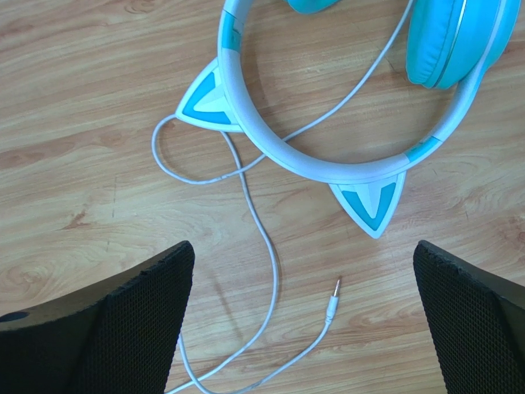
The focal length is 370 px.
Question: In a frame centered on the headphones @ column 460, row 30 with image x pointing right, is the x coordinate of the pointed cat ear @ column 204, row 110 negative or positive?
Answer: Negative

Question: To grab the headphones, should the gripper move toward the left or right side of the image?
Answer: Right

